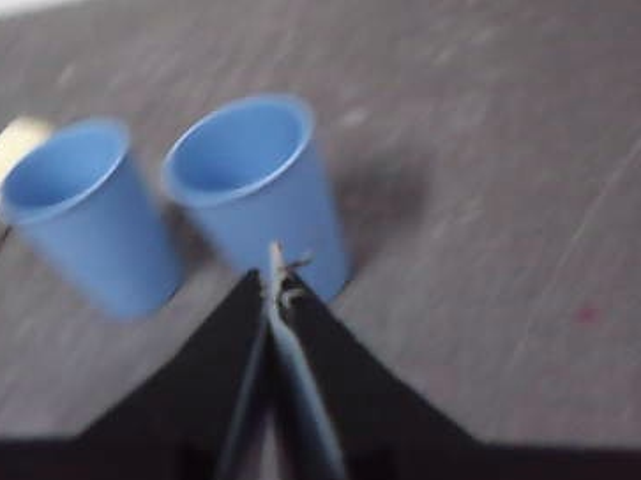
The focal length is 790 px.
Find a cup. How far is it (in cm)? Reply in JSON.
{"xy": [80, 214], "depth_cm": 43.2}
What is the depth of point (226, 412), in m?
0.077
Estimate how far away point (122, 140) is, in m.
0.462
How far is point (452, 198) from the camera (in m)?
0.479
